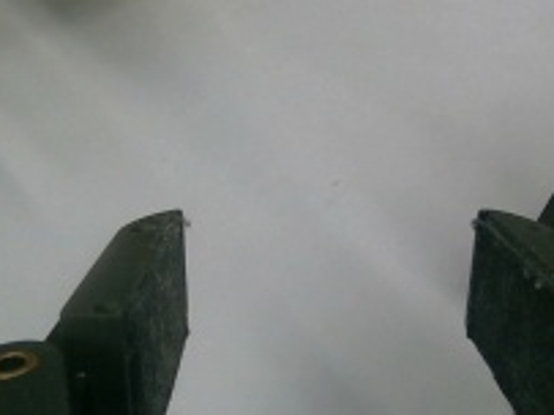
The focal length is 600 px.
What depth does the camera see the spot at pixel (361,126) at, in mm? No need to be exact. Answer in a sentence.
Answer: Its depth is about 213 mm.
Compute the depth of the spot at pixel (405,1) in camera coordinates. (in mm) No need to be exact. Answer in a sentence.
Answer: The camera is 249 mm from the spot at pixel (405,1).
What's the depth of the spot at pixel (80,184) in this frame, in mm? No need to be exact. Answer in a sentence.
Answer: Its depth is about 214 mm.
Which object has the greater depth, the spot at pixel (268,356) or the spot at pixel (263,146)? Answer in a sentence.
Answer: The spot at pixel (263,146), it's more distant.
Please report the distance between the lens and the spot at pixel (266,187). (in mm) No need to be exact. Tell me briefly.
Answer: About 203 mm.
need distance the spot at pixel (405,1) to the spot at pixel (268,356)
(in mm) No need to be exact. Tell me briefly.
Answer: 161 mm or so.
